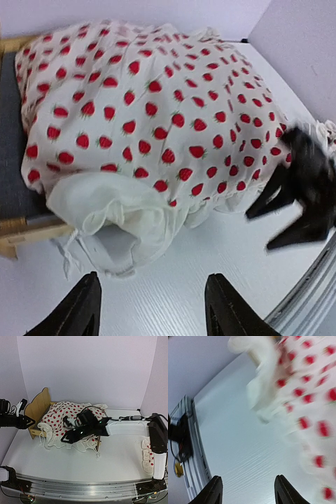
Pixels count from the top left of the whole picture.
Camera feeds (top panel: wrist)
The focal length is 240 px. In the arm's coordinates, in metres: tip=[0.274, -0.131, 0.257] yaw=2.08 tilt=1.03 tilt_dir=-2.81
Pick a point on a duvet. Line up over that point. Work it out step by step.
Duvet: at (148, 119)
Spot straight below the gripper: (106, 293)
Offset right in the image: about 0.019 m
Offset up in the image: about 0.186 m
Image right, in the arm's axes = (cos(yaw), sin(yaw)) = (cos(2.08), sin(2.08)) = (-0.487, 0.873)
Image up, in the arm's axes = (-sin(yaw), cos(yaw)) = (-0.873, -0.487)
Move = offset right * image right + offset up * image up = 0.019 * (-0.487, 0.873) + 0.186 * (-0.873, -0.487) = (-0.172, -0.074) m
New position = tip + move = (0.274, -0.131) + (-0.172, -0.074) = (0.102, -0.205) m
Length of the move = sqrt((-0.172)^2 + (-0.074)^2) = 0.187 m
Lined up to begin with (within 0.02 m)? 0.187 >= 0.02, so no
